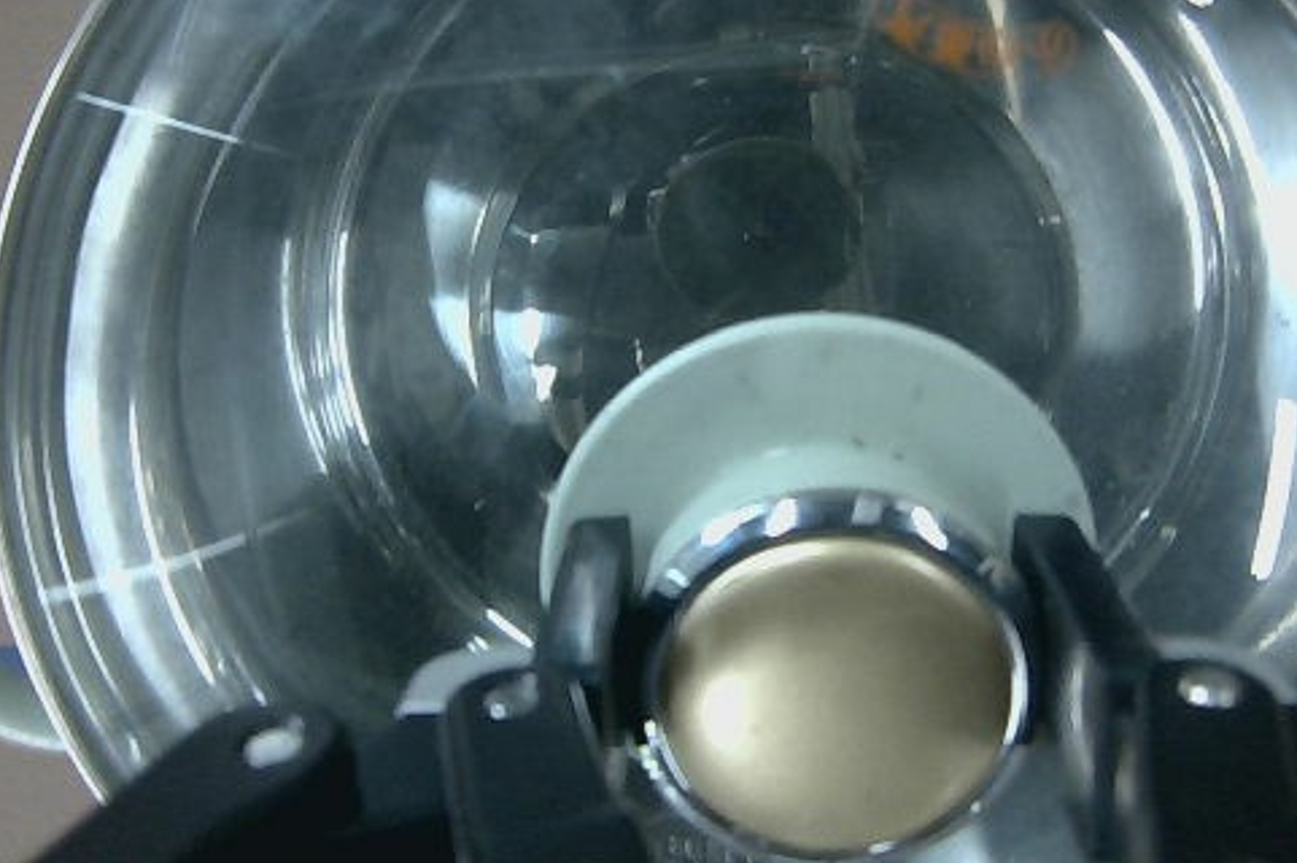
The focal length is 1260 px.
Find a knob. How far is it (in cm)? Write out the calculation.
Location: (839, 683)
Opposite edges: (692, 597), (976, 787)
Size in pixels = sqrt((976 - 692)^2 + (787 - 597)^2) = 342 px
Real size ≈ 3.6 cm
Distance from the camera = focal length * real size / size in pixels = 1260 * 3.6 / 342 = 13.3 cm
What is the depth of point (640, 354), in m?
0.258
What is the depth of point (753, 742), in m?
0.135
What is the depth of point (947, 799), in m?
0.134
